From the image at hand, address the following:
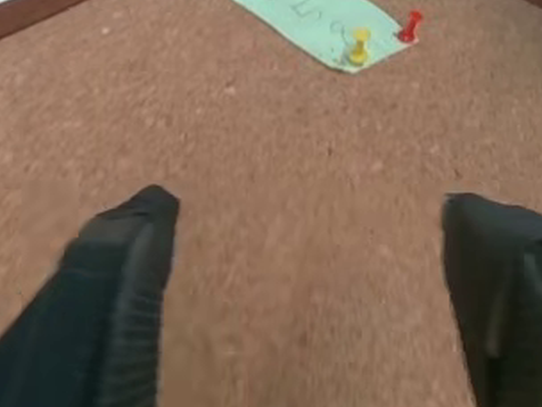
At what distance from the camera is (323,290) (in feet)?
0.664

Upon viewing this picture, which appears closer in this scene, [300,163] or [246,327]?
[246,327]

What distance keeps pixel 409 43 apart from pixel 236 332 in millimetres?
159

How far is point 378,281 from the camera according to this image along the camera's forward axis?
207 mm

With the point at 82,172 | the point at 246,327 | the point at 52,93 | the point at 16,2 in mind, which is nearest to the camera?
the point at 246,327

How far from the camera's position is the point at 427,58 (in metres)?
0.287

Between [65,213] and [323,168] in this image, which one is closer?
[65,213]

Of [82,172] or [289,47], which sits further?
[289,47]

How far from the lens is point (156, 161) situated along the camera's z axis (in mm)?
226

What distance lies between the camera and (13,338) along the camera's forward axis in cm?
7.1

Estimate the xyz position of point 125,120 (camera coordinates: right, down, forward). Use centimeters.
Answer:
(-5.0, -2.9, 23.7)

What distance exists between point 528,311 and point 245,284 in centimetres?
12.9

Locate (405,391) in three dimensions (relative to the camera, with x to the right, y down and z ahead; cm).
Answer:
(3.5, 4.8, 18.5)

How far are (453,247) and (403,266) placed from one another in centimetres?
10.9

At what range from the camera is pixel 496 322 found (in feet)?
0.277

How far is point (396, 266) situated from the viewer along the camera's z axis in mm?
211

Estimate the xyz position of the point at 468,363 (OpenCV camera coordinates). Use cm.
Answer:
(2.7, 2.2, 9.8)

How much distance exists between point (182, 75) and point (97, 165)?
5.5 centimetres

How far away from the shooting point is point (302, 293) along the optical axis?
0.200 meters

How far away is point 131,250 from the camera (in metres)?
0.080

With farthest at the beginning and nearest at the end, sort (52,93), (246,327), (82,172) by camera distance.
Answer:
(52,93), (82,172), (246,327)

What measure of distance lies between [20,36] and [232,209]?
11.5 cm

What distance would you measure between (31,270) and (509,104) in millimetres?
187
